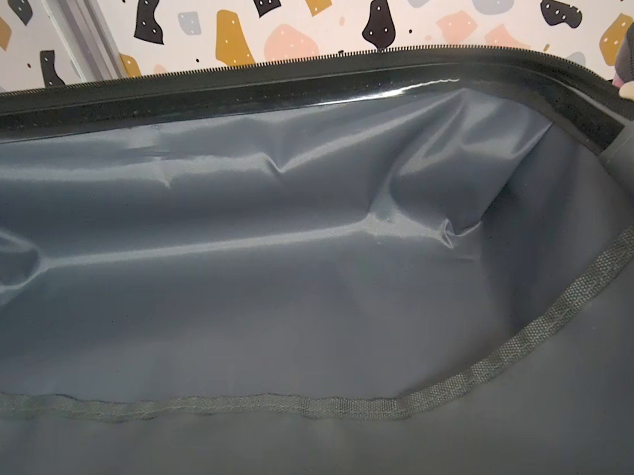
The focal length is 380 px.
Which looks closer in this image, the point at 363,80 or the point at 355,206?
the point at 363,80

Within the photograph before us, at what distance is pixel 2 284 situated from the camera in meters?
0.287

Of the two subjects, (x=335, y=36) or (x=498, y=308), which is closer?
(x=498, y=308)

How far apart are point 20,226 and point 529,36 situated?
448 millimetres

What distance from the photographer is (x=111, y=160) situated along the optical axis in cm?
24.2

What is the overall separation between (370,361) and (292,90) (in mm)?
150

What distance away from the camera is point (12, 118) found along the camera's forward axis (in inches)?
9.11

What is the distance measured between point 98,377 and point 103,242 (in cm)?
9.5

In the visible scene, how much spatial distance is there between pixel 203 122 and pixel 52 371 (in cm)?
16.6

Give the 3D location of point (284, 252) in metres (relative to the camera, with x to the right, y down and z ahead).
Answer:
(-0.023, 0.012, 0.291)

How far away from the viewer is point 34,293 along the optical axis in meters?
0.289

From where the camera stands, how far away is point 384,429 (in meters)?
0.182

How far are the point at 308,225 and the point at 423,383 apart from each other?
0.139 m

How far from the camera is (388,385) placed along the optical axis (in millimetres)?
199

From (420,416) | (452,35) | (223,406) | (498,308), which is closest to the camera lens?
(420,416)

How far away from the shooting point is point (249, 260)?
0.289 m

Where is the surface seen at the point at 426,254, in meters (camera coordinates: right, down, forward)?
(0.079, 0.012, 0.270)

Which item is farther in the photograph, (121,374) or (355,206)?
(355,206)

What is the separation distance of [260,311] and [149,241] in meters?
0.102

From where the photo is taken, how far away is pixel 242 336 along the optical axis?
0.238 m

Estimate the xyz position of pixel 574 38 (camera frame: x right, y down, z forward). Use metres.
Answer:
(0.250, -0.178, 0.378)

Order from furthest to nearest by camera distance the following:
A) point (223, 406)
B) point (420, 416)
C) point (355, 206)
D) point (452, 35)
point (452, 35), point (355, 206), point (223, 406), point (420, 416)

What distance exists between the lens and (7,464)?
0.652 ft
